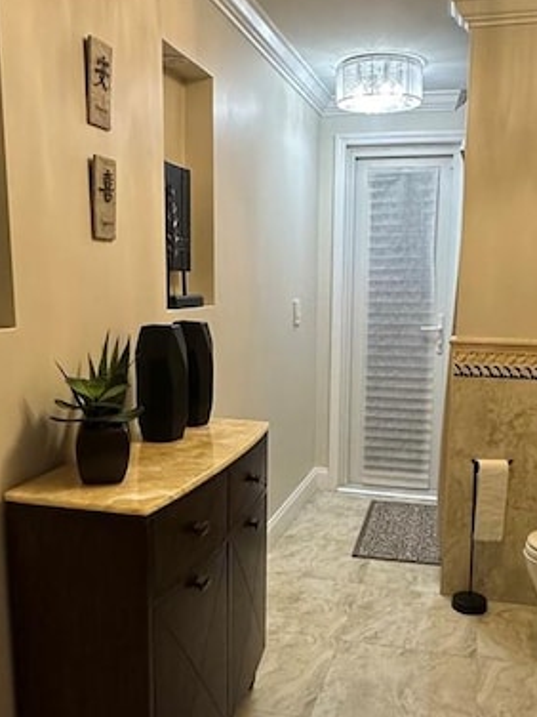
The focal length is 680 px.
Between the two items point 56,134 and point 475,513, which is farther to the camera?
point 475,513

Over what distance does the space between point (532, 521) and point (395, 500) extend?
1407 mm

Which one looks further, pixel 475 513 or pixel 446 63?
pixel 446 63

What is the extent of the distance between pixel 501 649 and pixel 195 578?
1.43 metres

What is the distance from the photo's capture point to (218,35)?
2.53 meters

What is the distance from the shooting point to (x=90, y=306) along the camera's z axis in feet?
5.79

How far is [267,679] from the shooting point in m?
2.24

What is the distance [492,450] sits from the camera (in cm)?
274

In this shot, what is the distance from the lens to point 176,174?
7.80 ft

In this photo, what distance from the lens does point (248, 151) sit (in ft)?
9.55

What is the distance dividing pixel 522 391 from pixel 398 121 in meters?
1.91

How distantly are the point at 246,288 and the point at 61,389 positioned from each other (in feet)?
4.51

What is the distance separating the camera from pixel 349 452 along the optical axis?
13.9 feet

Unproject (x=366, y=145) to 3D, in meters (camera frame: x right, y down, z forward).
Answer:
(0.57, -1.19, 3.97)

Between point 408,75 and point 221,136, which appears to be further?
point 408,75

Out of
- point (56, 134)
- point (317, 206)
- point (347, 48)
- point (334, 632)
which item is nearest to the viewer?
point (56, 134)

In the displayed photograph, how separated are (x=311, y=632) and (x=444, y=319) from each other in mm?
2099

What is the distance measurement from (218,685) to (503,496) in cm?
143

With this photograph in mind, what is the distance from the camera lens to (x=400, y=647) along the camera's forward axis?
95.3 inches

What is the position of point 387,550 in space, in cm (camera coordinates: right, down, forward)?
(60, 96, 332)

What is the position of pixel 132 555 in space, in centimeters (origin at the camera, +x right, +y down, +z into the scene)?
(-27, 40, 136)

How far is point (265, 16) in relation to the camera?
2810 millimetres

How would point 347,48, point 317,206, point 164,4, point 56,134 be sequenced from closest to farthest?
point 56,134 < point 164,4 < point 347,48 < point 317,206
